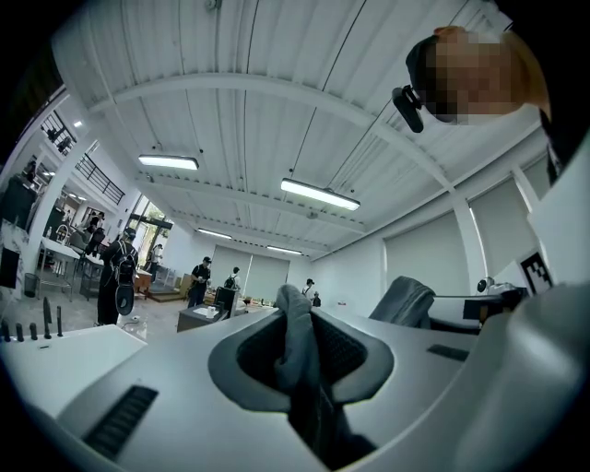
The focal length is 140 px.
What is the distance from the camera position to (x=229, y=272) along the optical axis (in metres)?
4.76

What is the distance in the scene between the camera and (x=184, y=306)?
3.58m

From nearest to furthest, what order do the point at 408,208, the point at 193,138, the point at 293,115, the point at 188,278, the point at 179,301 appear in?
the point at 293,115
the point at 193,138
the point at 408,208
the point at 179,301
the point at 188,278

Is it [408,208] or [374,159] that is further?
[408,208]

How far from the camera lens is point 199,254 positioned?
4.74 meters

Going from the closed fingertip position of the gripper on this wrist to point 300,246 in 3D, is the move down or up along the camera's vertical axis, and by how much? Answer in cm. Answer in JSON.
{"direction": "down", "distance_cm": 23.3}

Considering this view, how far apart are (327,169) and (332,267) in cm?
342.0

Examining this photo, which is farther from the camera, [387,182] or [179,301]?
[179,301]

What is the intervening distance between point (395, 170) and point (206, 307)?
3.52 m

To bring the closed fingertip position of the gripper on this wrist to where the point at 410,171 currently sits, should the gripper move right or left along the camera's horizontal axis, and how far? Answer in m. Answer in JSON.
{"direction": "right", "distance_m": 1.556}

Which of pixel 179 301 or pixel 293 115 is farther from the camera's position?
pixel 179 301

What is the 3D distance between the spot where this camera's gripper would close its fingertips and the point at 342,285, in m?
4.05

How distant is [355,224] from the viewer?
3.02 m

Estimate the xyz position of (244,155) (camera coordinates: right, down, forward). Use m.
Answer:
(-0.778, -1.196, 1.771)

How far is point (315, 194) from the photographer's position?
1.87 meters

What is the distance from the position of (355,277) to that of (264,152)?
333.1 cm

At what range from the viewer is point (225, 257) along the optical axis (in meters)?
4.85

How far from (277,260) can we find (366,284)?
10.699 feet

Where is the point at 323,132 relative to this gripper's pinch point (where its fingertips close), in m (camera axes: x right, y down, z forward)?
(0.269, -1.249, 1.233)

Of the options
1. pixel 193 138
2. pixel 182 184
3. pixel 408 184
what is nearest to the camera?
pixel 193 138

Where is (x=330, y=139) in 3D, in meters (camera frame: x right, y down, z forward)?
(0.373, -1.153, 1.416)

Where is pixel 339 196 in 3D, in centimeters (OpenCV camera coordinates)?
(57.9, -57.9, 187.7)

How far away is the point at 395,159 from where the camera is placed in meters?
1.44

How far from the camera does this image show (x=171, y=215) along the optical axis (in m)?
3.67

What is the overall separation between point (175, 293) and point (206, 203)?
13.022ft

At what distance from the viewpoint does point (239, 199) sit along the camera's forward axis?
251.3cm

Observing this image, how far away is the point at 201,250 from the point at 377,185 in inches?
233.20
